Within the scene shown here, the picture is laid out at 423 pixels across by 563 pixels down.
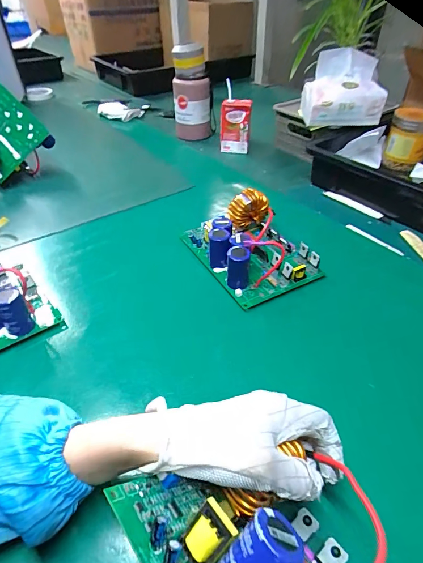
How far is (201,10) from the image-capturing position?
4.913 feet

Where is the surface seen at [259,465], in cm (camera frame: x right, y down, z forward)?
(2.9, 11.1, 21.2)

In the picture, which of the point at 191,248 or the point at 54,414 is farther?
the point at 191,248

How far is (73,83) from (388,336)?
1.77 m

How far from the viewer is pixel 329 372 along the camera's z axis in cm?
54.9

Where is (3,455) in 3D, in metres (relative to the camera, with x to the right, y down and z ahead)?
(-0.132, 0.110, 0.222)

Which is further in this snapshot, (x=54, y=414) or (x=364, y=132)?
(x=364, y=132)

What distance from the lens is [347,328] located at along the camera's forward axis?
1.776 feet

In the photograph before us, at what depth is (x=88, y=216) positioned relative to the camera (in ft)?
2.02

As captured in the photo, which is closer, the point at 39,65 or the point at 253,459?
the point at 253,459

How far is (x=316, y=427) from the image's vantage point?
25.6 cm

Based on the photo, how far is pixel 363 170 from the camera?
0.63 meters

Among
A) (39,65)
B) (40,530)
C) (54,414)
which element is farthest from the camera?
(39,65)

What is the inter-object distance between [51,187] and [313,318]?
58.4 cm

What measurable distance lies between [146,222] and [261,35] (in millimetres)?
857

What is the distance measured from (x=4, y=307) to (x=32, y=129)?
495mm

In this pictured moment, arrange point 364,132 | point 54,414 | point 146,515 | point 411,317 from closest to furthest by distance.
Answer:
1. point 146,515
2. point 54,414
3. point 411,317
4. point 364,132

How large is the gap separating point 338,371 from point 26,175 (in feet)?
2.38

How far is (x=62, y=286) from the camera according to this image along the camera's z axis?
500 millimetres

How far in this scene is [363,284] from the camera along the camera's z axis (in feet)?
1.75

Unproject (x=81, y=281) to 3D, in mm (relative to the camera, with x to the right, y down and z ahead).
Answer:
(-191, 0, 517)

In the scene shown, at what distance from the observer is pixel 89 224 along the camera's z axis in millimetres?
602

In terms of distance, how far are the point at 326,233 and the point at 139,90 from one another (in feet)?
3.59
